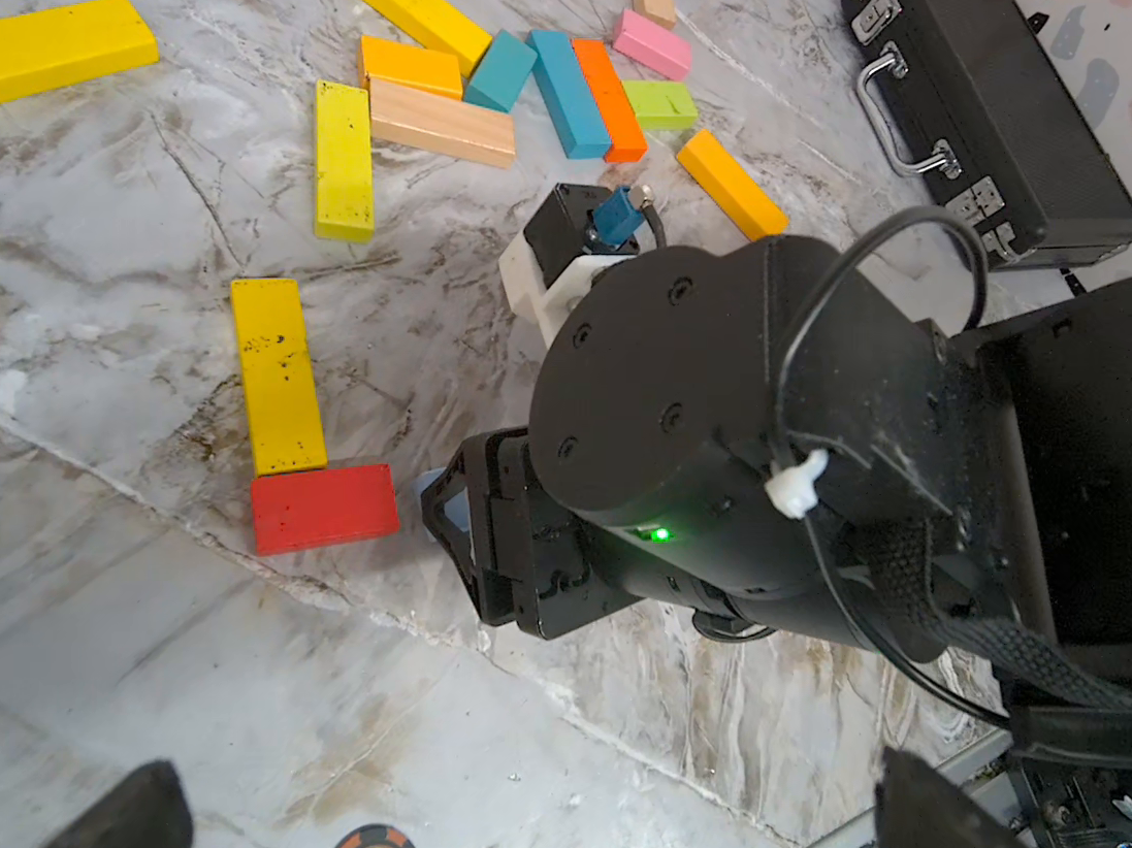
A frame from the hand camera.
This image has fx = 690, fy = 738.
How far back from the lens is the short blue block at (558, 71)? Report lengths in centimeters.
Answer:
46.5 cm
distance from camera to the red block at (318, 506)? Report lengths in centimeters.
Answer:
29.9 cm
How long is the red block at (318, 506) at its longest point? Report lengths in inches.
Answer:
2.3 in
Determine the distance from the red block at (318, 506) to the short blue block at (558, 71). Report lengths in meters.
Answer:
0.319 m
